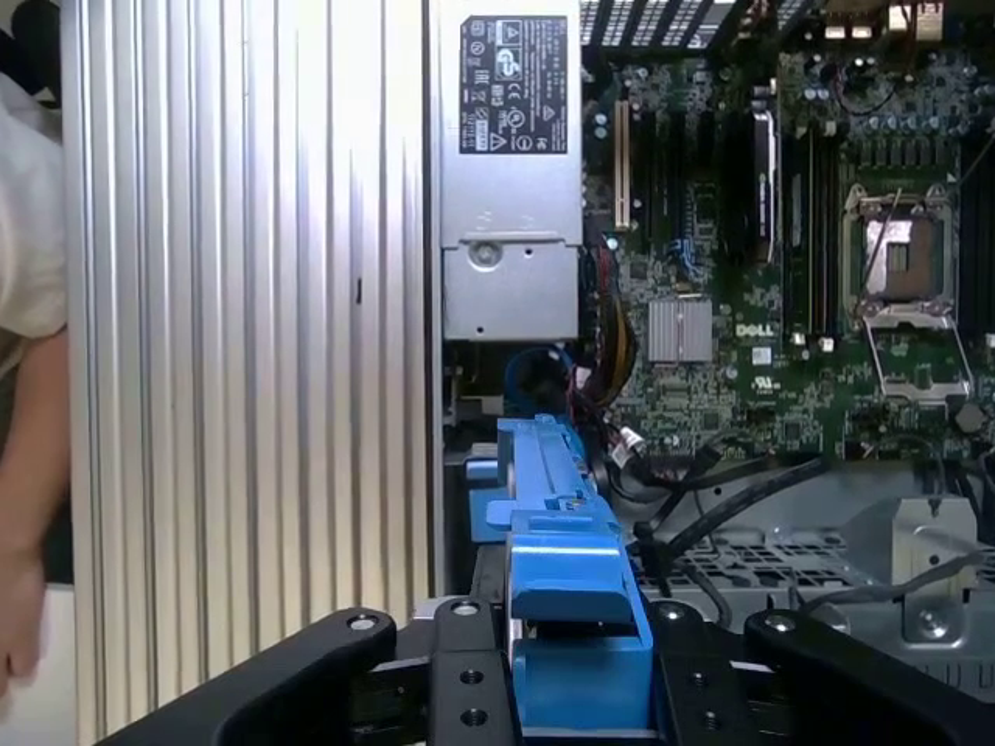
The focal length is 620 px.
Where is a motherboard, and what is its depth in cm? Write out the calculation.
Position in the image: (824, 325)
Edge pixels: (789, 52), (789, 449)
Size in pixels = 449 - 52 = 397 px
Real size ~ 27.2 cm
Distance = focal length * real size / size in pixels = 620 * 27.2 / 397 = 42.5 cm
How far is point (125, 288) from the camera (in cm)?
45.2
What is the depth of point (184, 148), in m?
0.45
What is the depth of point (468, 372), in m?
0.33
